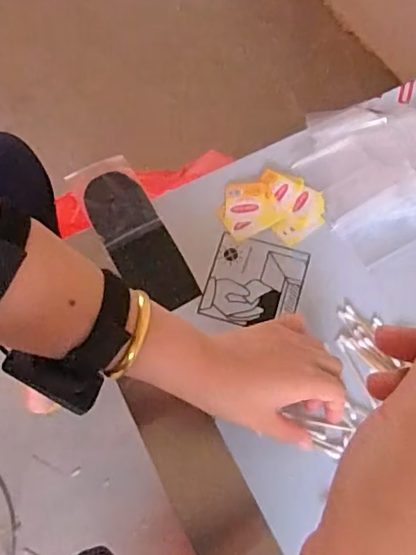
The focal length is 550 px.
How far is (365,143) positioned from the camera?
22.77 inches

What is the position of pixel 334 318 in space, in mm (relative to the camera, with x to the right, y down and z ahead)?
(120, 39, 512)

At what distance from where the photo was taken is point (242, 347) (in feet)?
1.37

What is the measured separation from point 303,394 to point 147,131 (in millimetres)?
894

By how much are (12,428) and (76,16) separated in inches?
39.52

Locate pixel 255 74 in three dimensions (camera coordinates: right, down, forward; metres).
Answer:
(0.109, -0.463, 1.261)

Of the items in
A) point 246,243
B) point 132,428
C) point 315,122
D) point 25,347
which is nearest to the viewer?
point 25,347

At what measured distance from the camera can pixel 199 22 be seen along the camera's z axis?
135.4 cm

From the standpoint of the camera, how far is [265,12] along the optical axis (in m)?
1.33

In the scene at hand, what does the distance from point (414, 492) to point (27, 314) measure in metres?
0.25

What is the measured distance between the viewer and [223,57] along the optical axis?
4.180 ft

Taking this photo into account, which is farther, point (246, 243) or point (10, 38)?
point (10, 38)

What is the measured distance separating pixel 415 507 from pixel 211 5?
1.44 m

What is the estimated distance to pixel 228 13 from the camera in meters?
1.35

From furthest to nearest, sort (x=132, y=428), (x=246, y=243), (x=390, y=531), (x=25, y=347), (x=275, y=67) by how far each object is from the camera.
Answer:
1. (x=275, y=67)
2. (x=132, y=428)
3. (x=246, y=243)
4. (x=25, y=347)
5. (x=390, y=531)

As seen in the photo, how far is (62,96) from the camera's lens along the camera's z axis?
1195 mm

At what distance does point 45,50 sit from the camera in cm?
131.8

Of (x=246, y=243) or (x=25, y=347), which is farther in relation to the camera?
(x=246, y=243)

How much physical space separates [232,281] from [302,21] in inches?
39.39

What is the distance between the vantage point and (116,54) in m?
1.29

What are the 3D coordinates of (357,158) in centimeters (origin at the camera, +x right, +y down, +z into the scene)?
(15.6, -12.4, 57.5)

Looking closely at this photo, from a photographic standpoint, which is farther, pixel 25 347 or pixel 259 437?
pixel 259 437

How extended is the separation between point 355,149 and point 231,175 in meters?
0.13
